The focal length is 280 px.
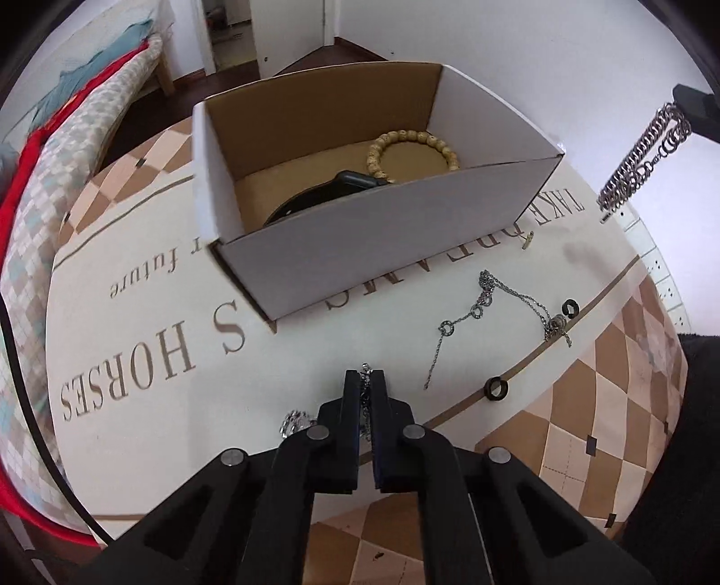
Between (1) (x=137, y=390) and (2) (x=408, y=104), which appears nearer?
(1) (x=137, y=390)

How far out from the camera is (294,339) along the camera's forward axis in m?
0.136

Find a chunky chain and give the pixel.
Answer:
(644,158)

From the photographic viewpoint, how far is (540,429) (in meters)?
0.123

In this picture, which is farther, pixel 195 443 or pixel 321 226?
pixel 195 443

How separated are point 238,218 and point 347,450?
0.443ft

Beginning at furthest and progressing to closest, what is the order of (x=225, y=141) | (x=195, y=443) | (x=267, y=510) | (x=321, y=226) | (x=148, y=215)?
(x=148, y=215) > (x=225, y=141) > (x=195, y=443) > (x=321, y=226) > (x=267, y=510)

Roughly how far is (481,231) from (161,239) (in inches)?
8.53

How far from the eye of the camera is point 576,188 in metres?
0.208

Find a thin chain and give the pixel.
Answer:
[366, 376]

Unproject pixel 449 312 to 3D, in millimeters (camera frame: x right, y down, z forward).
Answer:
(48, 4, 146)

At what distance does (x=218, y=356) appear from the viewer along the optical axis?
5.09 inches

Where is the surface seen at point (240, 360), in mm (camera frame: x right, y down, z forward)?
(-62, 28, 130)

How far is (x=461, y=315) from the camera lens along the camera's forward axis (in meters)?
0.146

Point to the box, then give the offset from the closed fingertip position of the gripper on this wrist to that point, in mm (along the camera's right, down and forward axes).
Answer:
(387, 252), offset (12, -60, -2)

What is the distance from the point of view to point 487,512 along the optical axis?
0.050 meters

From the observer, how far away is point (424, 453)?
6.6 cm

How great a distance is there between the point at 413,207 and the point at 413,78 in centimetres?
14.6

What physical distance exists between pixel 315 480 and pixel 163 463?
0.371 feet

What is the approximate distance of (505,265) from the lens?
0.161 metres
